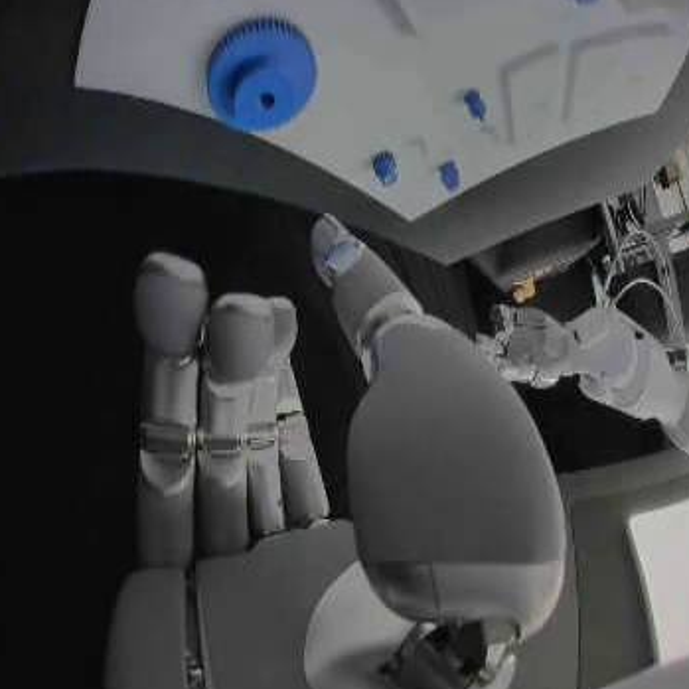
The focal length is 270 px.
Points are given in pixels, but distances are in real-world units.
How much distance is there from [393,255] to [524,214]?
76.1 centimetres

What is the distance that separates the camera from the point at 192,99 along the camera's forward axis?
0.117 m

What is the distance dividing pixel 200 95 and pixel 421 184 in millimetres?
244

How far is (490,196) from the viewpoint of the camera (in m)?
0.367

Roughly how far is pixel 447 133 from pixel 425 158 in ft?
0.116

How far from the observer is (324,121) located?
0.562 ft

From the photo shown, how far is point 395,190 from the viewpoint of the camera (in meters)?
0.286

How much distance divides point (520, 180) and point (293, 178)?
0.341m

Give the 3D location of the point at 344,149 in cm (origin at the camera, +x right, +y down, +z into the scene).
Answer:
(0.1, -13.3, 20.5)

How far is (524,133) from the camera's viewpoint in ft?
0.684

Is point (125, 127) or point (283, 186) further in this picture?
point (283, 186)

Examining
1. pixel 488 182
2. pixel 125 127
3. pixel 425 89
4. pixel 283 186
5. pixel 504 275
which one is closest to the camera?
pixel 125 127

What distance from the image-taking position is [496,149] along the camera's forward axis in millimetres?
240

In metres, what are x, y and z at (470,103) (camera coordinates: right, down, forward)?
(0.100, -0.153, 0.167)

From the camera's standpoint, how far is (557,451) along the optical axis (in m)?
1.898

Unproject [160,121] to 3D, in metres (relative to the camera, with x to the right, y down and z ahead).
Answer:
(-0.115, -0.118, 0.124)

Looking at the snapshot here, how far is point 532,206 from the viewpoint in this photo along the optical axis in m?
0.427

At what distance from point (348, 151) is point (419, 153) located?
0.074 metres

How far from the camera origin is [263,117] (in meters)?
0.130

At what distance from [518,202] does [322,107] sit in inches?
16.52

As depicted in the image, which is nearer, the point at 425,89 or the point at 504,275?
the point at 425,89

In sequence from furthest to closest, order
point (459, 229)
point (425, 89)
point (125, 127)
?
point (459, 229) → point (425, 89) → point (125, 127)

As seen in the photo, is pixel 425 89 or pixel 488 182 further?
pixel 488 182
